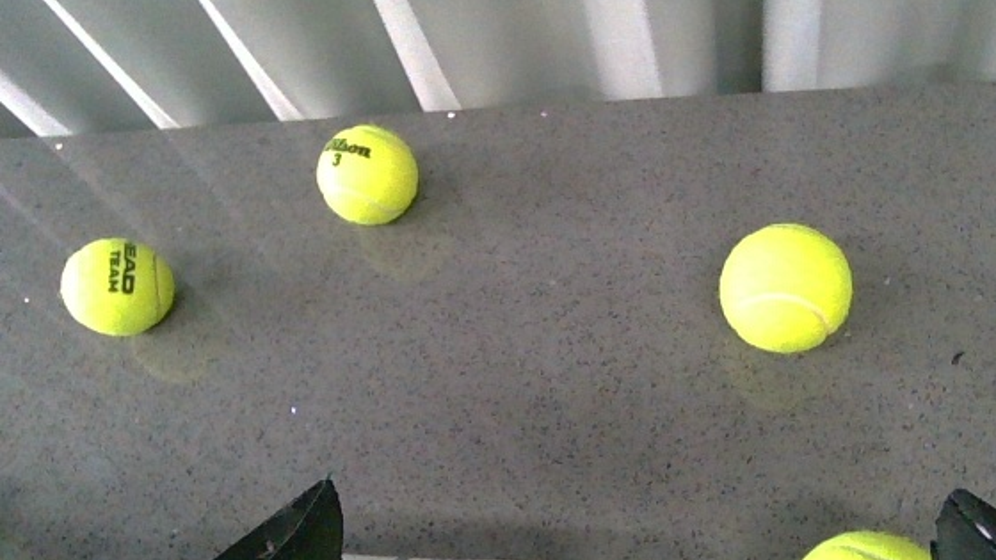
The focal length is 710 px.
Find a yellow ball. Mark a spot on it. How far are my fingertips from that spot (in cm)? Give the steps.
Where the fingertips would meet: at (625, 505), depth ≈ 10.0 cm
Yellow ball: at (365, 168), depth ≈ 47.3 cm
Ahead = object depth − fingertip depth = 47.3 − 10.0 = 37.3 cm
Right of the fingertips ≈ -14.5 cm
Down from the fingertips ≈ -14.2 cm
Total distance = √(ahead² + right² + down²) = √(37.3² + (-14.5)² + (-14.2)²) = 42.5 cm
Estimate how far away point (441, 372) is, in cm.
43.6
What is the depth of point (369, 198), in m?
0.480
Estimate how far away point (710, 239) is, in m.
0.448
